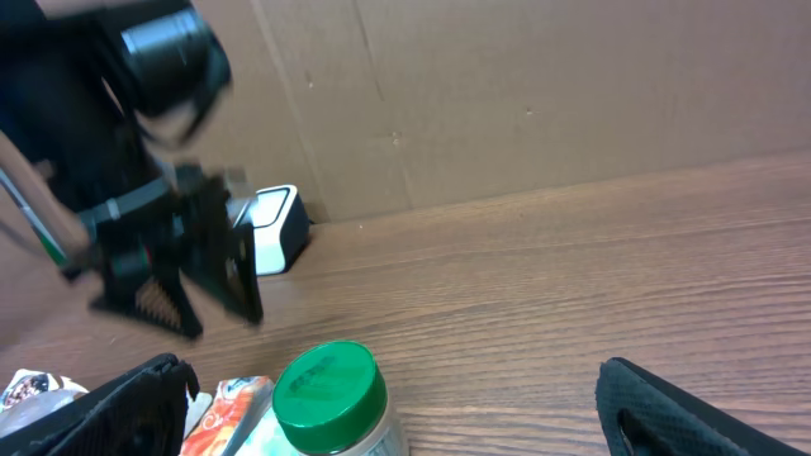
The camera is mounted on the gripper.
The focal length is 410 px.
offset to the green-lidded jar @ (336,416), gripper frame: 3.6 centimetres to the left; 11.4 centimetres down; 8.7 centimetres forward
